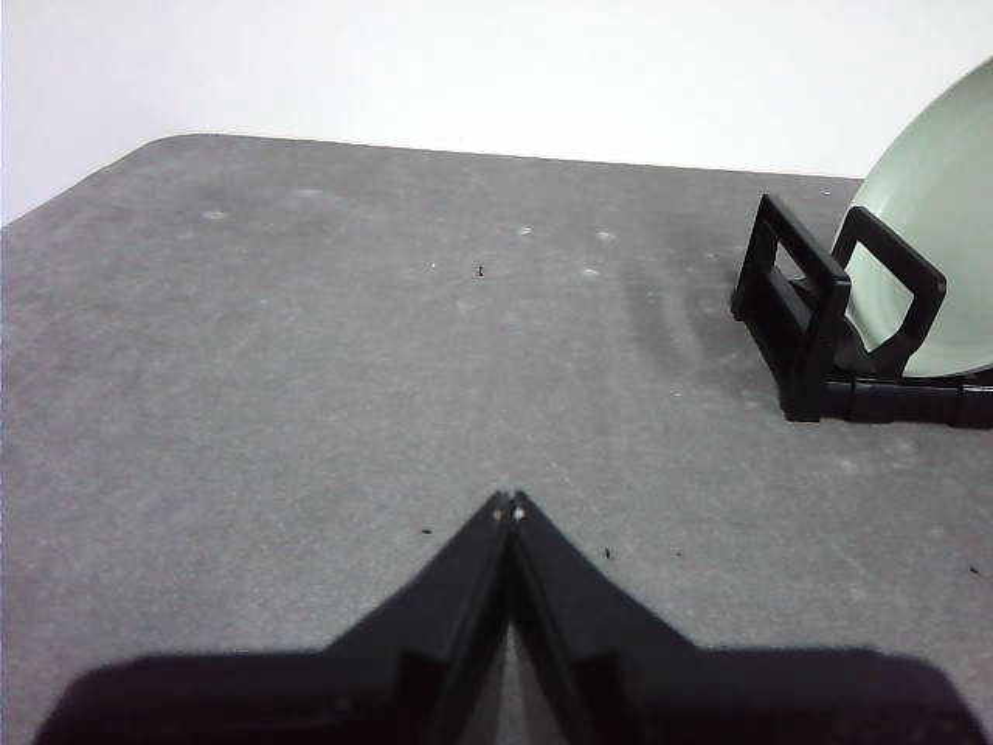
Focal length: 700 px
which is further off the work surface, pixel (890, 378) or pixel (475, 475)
pixel (890, 378)
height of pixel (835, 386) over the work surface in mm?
17 millimeters
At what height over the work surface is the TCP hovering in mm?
112 millimeters
